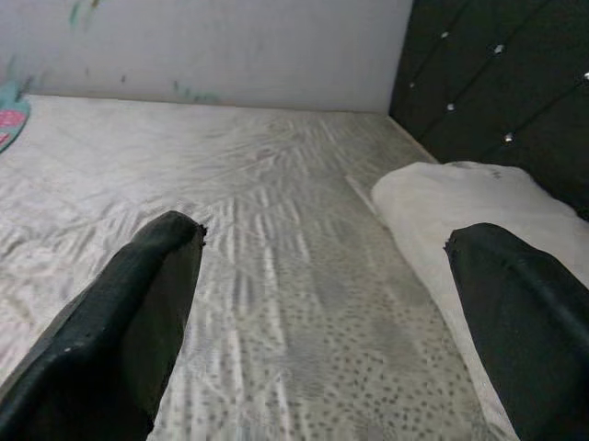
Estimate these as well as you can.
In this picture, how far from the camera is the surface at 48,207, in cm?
77.9 cm
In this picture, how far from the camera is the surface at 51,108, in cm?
122.2 cm
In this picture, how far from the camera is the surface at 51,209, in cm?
77.4 cm
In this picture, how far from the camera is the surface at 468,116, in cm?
104.1 cm
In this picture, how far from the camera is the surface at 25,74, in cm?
131.6 cm
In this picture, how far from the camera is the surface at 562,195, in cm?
76.8 cm
